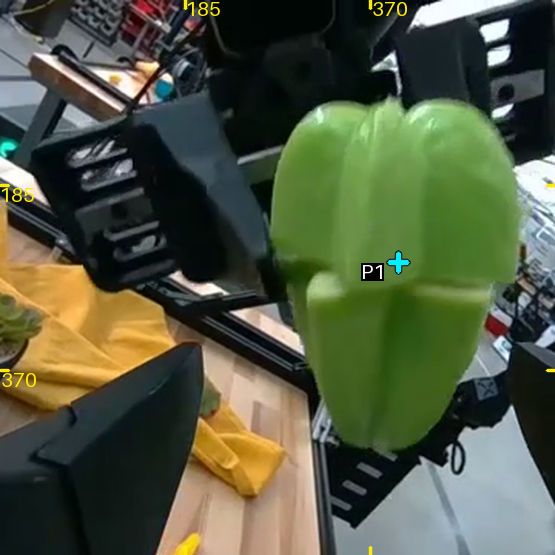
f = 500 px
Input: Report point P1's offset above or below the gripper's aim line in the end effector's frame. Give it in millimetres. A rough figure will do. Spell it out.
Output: Twenty-nine millimetres up.
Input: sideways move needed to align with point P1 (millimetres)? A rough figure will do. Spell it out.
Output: Three millimetres right.
